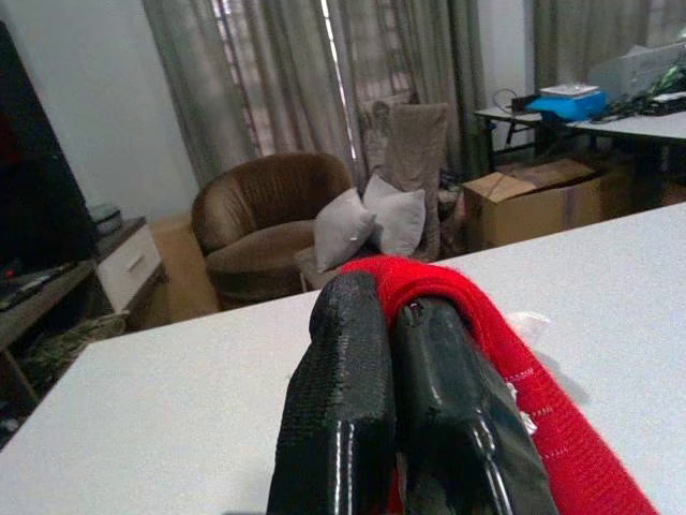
Is it the surface at x=417, y=276 or the surface at x=426, y=166 that's closer to the camera?

I'd say the surface at x=417, y=276.

Give an estimate of the distance between the surface at x=581, y=379 and the surface at x=157, y=484.

About 41.3 centimeters, straight-line.

What distance is there between the surface at x=426, y=166 and the surface at x=594, y=452?

Straight line: 132.8 centimeters.

